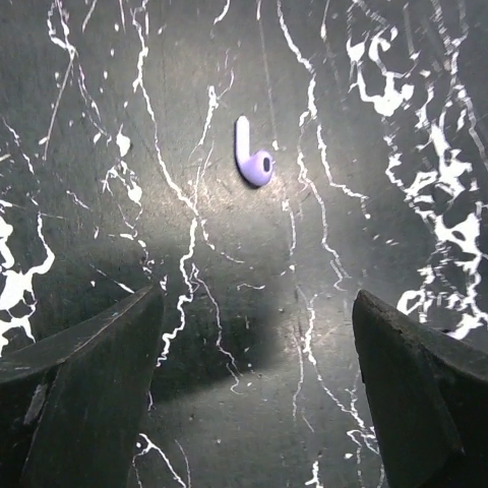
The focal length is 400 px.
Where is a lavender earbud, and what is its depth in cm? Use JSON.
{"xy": [255, 167], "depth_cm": 17.8}
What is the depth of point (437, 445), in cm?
7.7
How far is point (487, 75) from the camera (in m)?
0.22
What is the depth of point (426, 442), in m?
0.08
